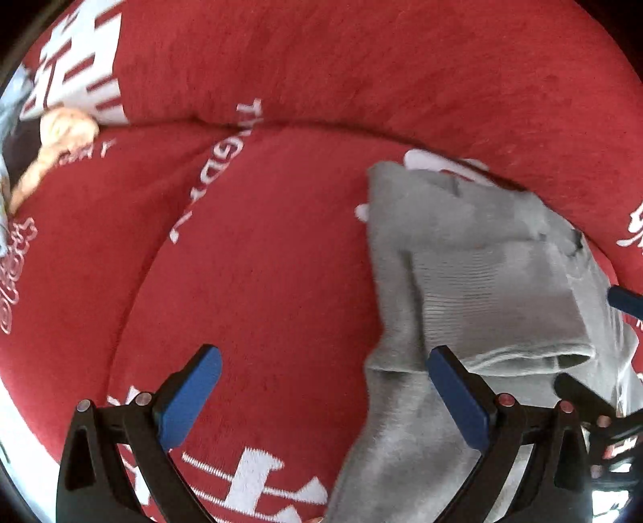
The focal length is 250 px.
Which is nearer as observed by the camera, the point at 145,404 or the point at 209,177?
the point at 145,404

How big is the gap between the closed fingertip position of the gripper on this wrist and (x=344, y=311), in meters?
0.04

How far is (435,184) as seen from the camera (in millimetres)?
190

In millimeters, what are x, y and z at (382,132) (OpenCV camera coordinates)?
(60, -139, 213)

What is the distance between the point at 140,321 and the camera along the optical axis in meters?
0.16

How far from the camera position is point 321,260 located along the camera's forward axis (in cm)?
18.1

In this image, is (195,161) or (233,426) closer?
(233,426)

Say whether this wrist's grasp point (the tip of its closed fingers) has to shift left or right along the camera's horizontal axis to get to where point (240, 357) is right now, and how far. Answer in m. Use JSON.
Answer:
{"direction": "left", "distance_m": 0.056}

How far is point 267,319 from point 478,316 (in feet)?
0.48

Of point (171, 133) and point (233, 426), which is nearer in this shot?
point (233, 426)

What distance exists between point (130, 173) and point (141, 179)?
0.074ft

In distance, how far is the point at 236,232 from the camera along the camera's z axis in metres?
0.19

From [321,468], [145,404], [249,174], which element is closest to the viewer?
[145,404]

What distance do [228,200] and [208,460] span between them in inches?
8.50

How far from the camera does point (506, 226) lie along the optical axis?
0.18 metres

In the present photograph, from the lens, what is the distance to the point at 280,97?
19.1 centimetres

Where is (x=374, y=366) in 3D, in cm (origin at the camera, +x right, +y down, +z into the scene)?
(3.0, 5.3, 13.3)

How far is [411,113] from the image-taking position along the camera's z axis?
0.580 ft

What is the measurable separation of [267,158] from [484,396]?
0.813 feet

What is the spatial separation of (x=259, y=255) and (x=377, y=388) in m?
0.12

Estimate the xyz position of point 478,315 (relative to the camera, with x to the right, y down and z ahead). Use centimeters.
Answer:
(10.5, 2.9, 14.2)

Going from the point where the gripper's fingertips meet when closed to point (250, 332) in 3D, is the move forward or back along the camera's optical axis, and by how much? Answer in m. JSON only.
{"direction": "forward", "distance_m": 0.033}

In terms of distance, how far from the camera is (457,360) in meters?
0.09

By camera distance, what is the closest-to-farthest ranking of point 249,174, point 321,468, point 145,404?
point 145,404 < point 321,468 < point 249,174

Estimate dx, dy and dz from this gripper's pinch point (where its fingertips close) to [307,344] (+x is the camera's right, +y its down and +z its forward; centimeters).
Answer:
(-1.0, 1.3, 3.2)

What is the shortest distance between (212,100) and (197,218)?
133 mm

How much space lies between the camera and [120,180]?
195 millimetres
